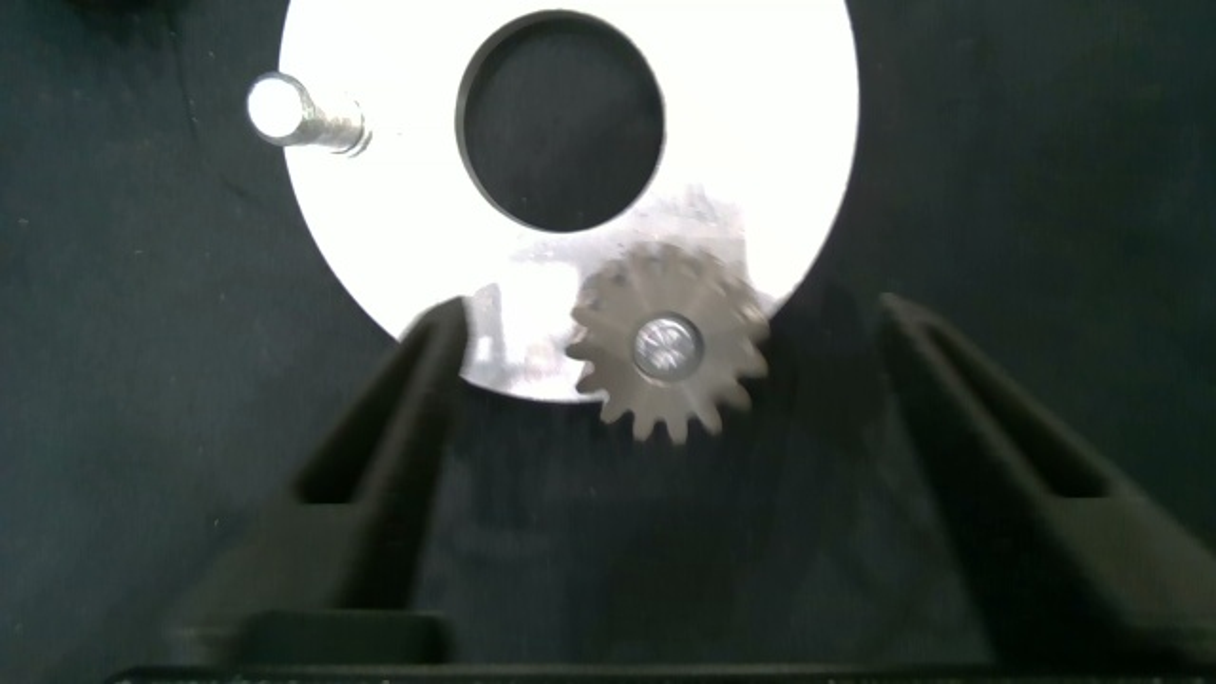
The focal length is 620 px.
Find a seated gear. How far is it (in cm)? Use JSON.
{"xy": [667, 342], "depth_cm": 12.1}
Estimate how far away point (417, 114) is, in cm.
15.0
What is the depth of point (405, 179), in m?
0.153
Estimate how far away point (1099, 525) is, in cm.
7.4
